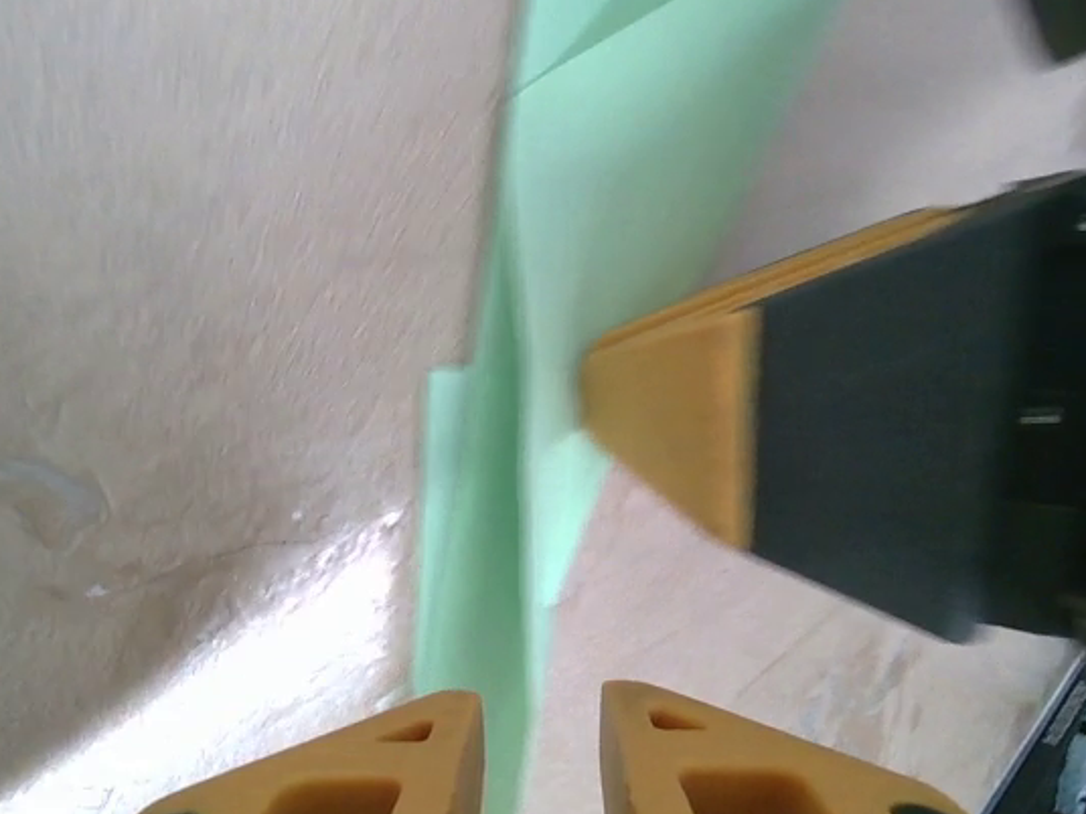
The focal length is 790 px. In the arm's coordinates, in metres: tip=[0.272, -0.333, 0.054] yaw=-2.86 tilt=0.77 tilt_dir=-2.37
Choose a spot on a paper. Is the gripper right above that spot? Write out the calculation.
Paper: pixel (665, 59)
Going straight down, the gripper lands at: (374, 628)
Gap right in the picture ≈ 0.060 m
Gap up in the picture ≈ 0.097 m
Picture right, in the arm's axes = (cos(yaw), sin(yaw)) = (cos(-2.86), sin(-2.86)) = (-0.961, -0.278)
Picture up, in the arm's axes = (-sin(yaw), cos(yaw)) = (0.278, -0.961)
Move = gap right × picture right + gap up × picture up = 0.060 × (-0.961, -0.278) + 0.097 × (0.278, -0.961) = (-0.031, -0.110) m
Goal = tip + move = (0.272, -0.333) + (-0.031, -0.110) = (0.241, -0.443) m
Distance to move = √((-0.031)² + (-0.110)²) = 0.114 m
Lined up (within 0.02 m)? 0.114 ≥ 0.02, so no
